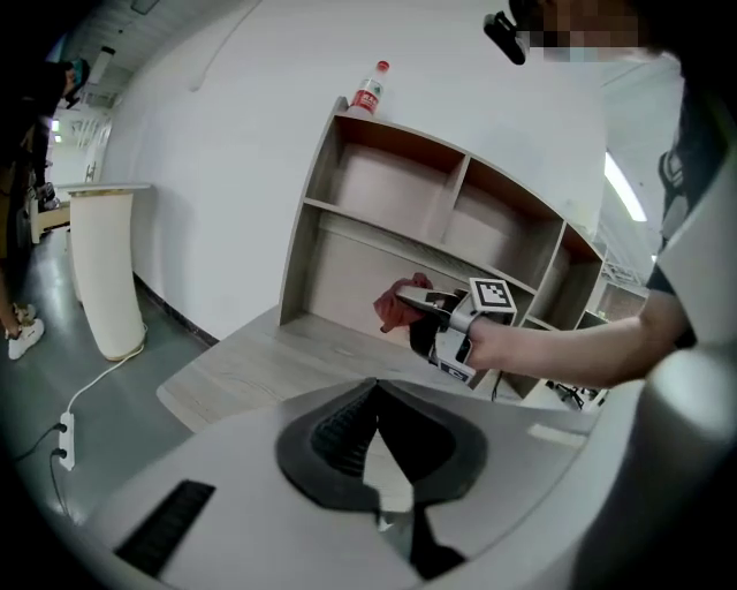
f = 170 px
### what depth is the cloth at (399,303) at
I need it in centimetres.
30.4 centimetres from the camera.

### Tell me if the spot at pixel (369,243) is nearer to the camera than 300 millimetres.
nope

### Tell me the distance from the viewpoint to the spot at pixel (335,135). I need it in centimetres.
33.2 centimetres from the camera.

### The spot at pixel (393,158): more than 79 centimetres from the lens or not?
nope

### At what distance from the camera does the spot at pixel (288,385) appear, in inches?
The spot at pixel (288,385) sits about 11.9 inches away.

